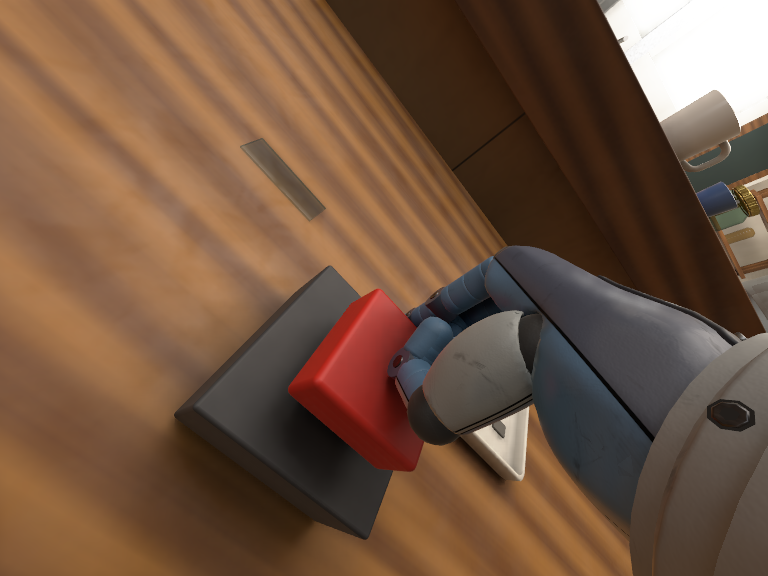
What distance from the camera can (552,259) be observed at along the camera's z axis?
93mm

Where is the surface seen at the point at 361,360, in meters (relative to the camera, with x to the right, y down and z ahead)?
(-0.009, 0.029, 0.120)

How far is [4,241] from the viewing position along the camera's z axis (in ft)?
0.43

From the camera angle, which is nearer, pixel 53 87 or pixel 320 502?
pixel 320 502

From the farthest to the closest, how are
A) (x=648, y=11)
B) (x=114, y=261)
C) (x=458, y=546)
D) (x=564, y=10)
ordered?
(x=648, y=11)
(x=564, y=10)
(x=458, y=546)
(x=114, y=261)

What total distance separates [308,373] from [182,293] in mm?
104

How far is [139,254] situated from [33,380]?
70mm

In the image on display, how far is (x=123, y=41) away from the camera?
0.651ft

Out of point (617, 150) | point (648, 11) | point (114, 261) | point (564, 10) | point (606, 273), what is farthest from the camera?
point (648, 11)

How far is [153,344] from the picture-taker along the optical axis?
0.15 meters

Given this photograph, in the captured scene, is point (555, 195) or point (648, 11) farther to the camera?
point (648, 11)

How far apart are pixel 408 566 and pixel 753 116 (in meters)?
4.20

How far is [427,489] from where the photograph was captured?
226 millimetres

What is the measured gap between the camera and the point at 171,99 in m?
0.21

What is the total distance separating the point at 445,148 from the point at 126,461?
1.945 ft

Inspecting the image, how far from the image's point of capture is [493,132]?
0.51 metres

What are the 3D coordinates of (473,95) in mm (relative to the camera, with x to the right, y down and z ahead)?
(149, -320, 490)

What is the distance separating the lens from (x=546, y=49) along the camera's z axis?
1.197 feet

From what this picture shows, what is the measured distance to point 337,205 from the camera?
275mm

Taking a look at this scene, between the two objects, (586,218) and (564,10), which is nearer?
(564,10)

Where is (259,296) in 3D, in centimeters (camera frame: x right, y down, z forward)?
(-8.3, 0.6, 19.5)

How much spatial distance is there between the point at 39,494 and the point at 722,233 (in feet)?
14.58

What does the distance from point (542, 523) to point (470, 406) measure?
33.5 cm
